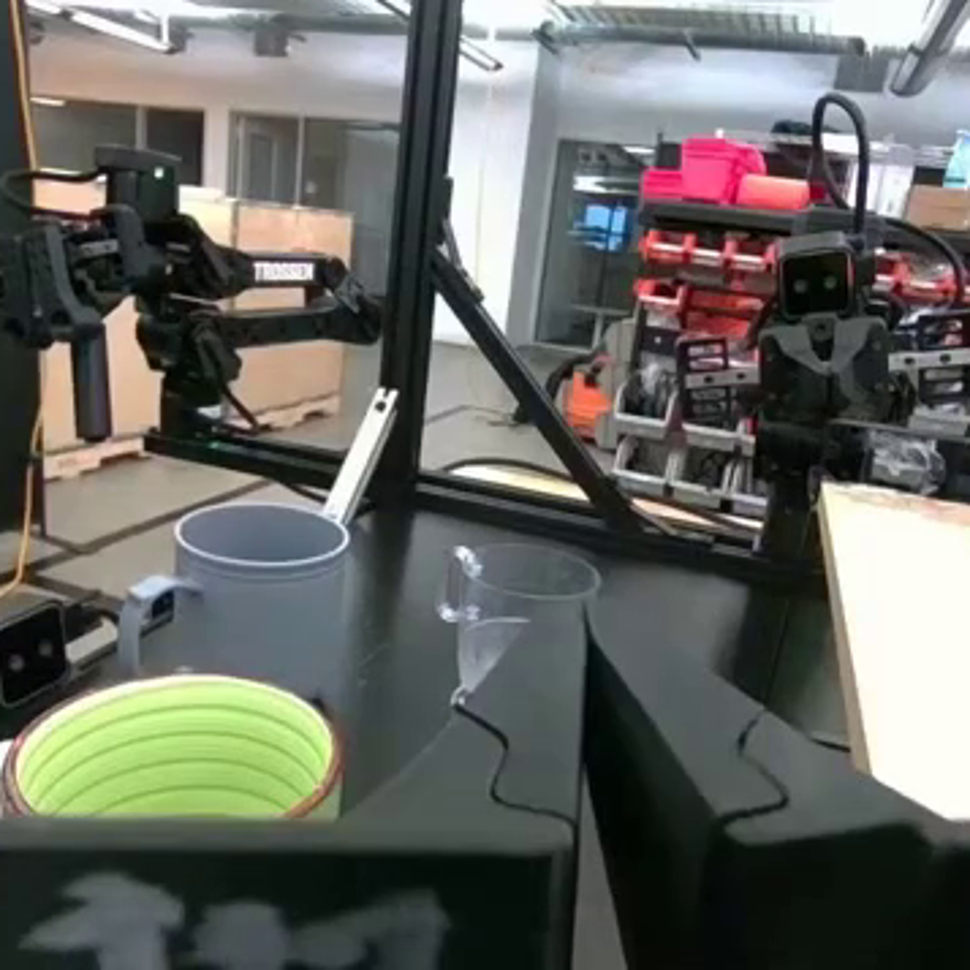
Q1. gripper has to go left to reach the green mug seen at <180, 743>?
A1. Yes.

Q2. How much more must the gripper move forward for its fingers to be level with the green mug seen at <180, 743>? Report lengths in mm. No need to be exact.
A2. Around 138 millimetres.

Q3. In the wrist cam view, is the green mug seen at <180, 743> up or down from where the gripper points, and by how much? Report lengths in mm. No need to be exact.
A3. Down: 120 millimetres.

